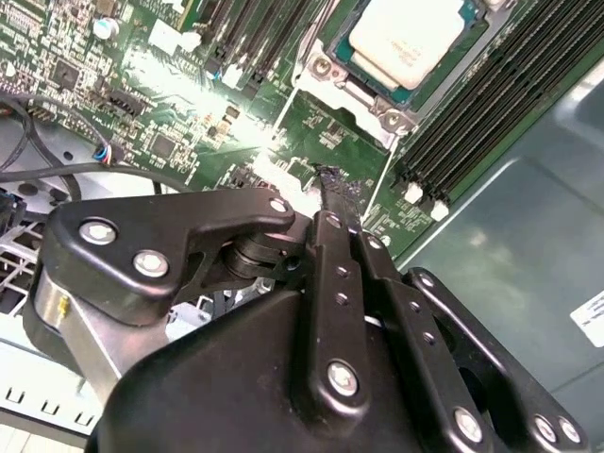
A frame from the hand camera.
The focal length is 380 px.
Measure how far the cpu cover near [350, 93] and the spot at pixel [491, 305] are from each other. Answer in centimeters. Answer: 12.2
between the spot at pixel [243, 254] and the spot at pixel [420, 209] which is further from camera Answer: spot at pixel [420, 209]
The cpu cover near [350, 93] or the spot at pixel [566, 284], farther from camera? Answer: cpu cover near [350, 93]
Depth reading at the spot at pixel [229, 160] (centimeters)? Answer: 21.7
